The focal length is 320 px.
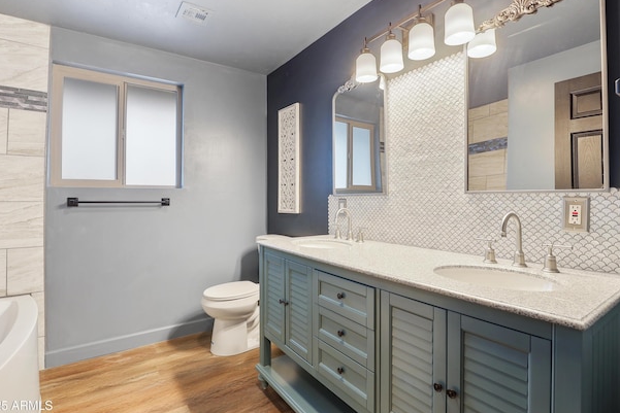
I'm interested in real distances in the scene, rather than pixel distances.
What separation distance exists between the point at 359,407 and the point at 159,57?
2.82m

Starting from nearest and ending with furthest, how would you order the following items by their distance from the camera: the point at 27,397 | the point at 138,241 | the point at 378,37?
the point at 27,397
the point at 378,37
the point at 138,241

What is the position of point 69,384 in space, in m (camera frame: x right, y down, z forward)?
(-1.52, 1.13, 2.03)

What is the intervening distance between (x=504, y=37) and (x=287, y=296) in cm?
160

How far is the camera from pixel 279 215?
2.95m

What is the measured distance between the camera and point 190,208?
2.74 metres

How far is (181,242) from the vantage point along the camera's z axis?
2710 millimetres

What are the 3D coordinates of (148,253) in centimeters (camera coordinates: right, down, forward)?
(-131, 38, 258)

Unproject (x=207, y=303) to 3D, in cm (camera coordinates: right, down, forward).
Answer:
(-74, 70, 232)

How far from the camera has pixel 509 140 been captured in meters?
1.36

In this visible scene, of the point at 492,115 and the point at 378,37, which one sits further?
the point at 378,37

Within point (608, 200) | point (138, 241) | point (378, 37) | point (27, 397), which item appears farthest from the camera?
point (138, 241)

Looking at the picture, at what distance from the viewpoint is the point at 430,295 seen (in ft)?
3.35

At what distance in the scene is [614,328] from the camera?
0.91 metres

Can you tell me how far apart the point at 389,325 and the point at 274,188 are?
2028 mm

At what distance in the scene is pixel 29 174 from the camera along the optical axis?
84.4 inches

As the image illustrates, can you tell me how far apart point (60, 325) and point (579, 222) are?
3060 millimetres

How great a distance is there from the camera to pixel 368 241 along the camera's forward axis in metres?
2.02

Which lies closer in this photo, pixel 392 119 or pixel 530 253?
pixel 530 253

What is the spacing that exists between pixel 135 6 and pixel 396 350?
7.93ft

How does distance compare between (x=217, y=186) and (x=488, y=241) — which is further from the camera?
(x=217, y=186)

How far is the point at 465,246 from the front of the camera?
1.51m

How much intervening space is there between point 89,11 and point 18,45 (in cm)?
56
